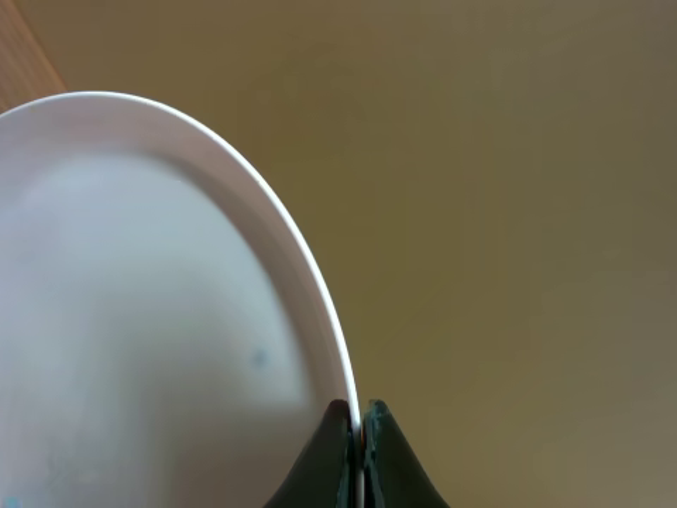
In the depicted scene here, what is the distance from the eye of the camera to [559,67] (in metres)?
0.389

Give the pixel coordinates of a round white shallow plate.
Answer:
[93, 311]

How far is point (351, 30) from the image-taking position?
42.6cm

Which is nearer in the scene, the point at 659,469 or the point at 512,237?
the point at 512,237

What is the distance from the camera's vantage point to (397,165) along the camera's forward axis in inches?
18.44

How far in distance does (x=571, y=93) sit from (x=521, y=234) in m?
0.141

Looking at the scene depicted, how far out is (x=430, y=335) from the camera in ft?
1.790

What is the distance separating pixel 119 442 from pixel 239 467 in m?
0.040

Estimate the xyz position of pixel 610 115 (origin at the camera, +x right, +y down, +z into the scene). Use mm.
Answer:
(240, -123, 392)

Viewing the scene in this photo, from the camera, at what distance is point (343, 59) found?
440mm

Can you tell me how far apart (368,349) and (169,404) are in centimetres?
46.9

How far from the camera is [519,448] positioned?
569 mm

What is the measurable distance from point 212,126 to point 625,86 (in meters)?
0.404

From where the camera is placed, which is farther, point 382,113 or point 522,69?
point 382,113

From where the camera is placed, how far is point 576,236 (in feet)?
1.454

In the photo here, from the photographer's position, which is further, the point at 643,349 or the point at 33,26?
the point at 33,26

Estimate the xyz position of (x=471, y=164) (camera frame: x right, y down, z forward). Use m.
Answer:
(0.132, -0.088, 0.445)

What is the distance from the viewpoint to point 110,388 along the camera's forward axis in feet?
0.435
